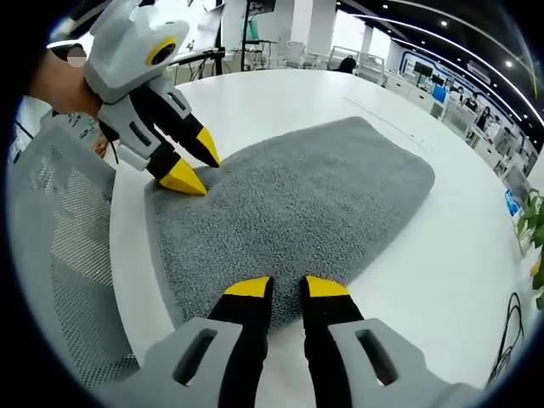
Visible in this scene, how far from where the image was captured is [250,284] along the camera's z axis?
0.098 m

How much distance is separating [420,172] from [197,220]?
1.007 ft

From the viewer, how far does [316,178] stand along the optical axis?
19.3cm

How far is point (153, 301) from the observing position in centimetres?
10.4

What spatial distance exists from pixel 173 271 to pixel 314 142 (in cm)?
22.6

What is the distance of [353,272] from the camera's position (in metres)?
0.128

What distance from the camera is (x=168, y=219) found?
0.482ft

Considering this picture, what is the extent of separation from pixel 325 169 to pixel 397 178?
4.07 inches

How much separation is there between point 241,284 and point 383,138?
31.7cm

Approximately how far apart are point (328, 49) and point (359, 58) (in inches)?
81.23

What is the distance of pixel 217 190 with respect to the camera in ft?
0.570

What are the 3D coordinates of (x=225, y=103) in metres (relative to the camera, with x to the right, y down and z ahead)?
(-0.128, -0.219, 0.357)

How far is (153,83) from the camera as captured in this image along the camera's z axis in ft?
0.381

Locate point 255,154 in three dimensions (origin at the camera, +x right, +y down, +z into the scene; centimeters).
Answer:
(-3.2, -5.5, 21.6)

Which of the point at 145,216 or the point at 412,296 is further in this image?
the point at 145,216

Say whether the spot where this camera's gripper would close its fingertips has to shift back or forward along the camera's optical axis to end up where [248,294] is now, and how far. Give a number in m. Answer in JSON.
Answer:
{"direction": "back", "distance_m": 0.041}

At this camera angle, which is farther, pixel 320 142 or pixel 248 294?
pixel 320 142

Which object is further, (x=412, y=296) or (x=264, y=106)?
(x=264, y=106)

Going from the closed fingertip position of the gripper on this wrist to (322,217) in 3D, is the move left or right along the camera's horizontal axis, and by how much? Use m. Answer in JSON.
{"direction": "right", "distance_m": 0.026}

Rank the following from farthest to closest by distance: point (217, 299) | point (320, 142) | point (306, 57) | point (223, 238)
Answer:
point (306, 57)
point (320, 142)
point (223, 238)
point (217, 299)

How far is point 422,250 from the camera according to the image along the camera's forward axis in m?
0.150

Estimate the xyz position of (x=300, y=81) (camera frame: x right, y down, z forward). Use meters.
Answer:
(0.068, -0.425, 0.547)

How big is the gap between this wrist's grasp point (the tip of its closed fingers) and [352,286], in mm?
50

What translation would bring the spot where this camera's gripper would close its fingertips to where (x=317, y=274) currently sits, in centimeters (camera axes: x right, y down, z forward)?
(1.6, 0.1, -0.2)

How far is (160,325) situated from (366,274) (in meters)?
0.180

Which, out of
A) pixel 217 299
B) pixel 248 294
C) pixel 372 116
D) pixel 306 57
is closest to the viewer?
pixel 248 294

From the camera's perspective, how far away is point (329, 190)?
0.182 metres
